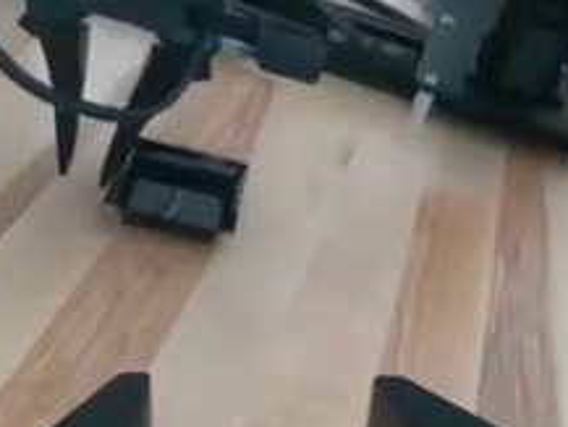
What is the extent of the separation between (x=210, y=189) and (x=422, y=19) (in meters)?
0.317

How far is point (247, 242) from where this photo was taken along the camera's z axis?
0.418 m

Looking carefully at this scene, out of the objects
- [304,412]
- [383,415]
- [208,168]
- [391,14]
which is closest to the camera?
[383,415]

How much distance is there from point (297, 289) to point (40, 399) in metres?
0.137

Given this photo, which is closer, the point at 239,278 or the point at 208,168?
the point at 239,278

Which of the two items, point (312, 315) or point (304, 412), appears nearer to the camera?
point (304, 412)

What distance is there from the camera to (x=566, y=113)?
56.5cm

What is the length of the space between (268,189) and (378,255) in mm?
69

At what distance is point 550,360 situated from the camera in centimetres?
40.3

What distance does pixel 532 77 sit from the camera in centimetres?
56.3

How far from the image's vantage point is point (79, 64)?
0.375m

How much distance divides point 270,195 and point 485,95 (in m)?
0.185

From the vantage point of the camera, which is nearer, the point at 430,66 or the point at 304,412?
the point at 304,412

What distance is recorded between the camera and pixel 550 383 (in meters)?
0.390

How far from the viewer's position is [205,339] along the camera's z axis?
356 millimetres

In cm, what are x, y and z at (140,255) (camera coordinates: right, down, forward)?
(-6.8, 2.0, 39.0)

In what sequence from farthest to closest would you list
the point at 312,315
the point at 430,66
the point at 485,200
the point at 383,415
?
the point at 430,66, the point at 485,200, the point at 312,315, the point at 383,415

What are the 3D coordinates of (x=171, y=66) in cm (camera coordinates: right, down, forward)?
(-5.1, -6.4, 37.5)

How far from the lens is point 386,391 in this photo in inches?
4.04

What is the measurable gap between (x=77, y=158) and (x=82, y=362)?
5.71 inches

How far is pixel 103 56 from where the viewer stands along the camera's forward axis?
21.08 inches

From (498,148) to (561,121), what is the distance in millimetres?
41

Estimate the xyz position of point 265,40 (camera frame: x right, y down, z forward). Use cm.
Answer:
(-1.0, -7.9, 39.7)
